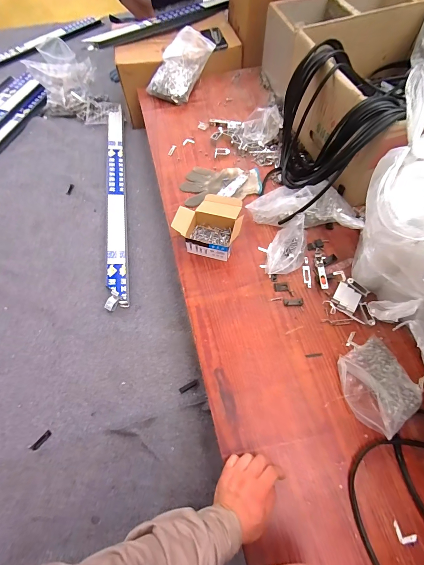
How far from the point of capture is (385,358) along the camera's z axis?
1.973 ft

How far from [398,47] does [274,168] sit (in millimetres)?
531

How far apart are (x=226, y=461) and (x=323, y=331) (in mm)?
330

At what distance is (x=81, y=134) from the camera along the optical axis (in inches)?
48.11

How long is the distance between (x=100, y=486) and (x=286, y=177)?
0.895 metres

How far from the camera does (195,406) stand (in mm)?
717

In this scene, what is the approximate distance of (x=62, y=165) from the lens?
3.731 feet

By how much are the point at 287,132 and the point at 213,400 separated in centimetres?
72.9

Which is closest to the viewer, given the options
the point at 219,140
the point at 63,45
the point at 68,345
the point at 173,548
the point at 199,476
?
the point at 173,548

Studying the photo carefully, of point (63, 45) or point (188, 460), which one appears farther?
point (63, 45)

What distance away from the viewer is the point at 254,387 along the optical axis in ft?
1.962

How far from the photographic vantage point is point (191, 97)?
1050mm

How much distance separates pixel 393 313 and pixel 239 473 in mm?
397

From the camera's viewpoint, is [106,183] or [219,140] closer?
[219,140]

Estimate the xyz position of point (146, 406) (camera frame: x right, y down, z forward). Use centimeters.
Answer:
(-16.4, 31.2, 72.9)

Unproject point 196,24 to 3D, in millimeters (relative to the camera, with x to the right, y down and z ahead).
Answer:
(-62, -1013, 1137)

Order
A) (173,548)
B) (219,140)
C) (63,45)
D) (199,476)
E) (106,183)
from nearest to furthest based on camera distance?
1. (173,548)
2. (199,476)
3. (219,140)
4. (106,183)
5. (63,45)

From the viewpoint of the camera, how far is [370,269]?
612mm

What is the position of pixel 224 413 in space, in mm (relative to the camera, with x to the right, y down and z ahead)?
(24, 258, 569)

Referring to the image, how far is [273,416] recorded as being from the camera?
0.570 meters

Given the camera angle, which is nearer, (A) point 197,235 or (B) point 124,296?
(A) point 197,235

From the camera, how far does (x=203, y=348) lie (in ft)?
2.064

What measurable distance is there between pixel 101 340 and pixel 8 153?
94.0cm
